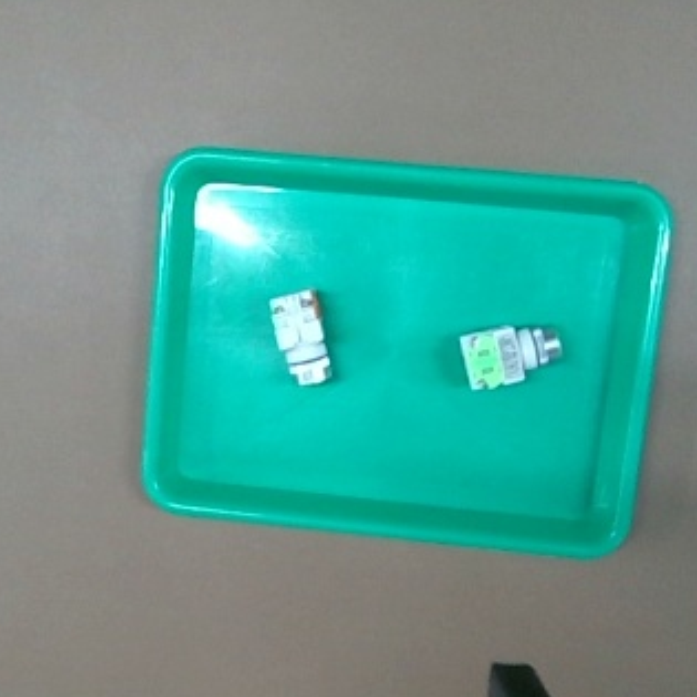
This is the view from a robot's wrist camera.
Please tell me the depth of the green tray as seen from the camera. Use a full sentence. From the viewpoint of this photo, the green tray is 59.1 centimetres away.
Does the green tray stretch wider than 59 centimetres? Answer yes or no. No.
